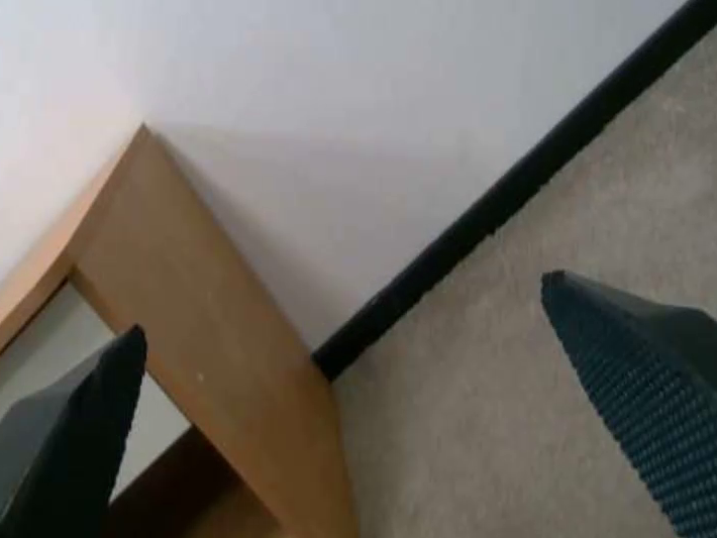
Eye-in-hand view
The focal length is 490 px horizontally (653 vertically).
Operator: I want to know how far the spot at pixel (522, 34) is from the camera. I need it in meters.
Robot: 0.714
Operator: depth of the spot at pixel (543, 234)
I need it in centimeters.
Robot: 73.4
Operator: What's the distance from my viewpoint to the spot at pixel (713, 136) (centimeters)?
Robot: 63.9
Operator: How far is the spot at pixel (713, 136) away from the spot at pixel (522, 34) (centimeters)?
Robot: 25.2
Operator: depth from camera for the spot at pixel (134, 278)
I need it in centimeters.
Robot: 45.0
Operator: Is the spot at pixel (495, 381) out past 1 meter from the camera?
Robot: no
